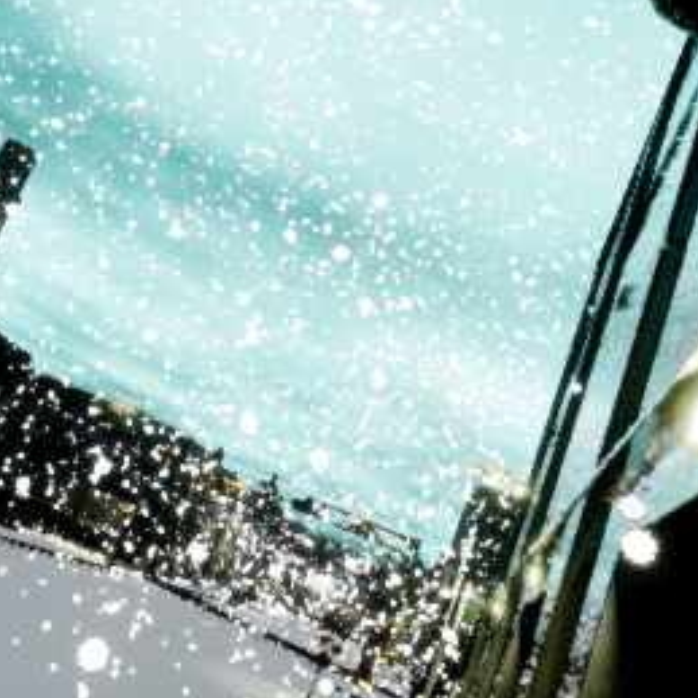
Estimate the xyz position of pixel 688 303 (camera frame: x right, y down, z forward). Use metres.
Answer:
(2.64, -0.41, 7.22)

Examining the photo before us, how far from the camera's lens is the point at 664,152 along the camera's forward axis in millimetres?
16436

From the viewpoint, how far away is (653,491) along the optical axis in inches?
238

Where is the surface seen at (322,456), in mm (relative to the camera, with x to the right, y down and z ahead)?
(-267, 861, 7318)

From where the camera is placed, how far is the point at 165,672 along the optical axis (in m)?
24.9

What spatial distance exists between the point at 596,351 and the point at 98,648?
15.0 m

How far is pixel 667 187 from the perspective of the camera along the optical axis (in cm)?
1315

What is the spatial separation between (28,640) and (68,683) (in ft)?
9.55

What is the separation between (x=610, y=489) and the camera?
7330 mm

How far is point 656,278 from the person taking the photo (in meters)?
8.38

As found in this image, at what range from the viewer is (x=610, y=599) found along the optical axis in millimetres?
6536

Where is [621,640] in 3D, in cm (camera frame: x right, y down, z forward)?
(183, 197, 645)

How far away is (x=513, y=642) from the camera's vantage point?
14054 millimetres

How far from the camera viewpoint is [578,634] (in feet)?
24.0

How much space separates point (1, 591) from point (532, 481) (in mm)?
15481

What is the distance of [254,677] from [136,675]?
12.8 meters
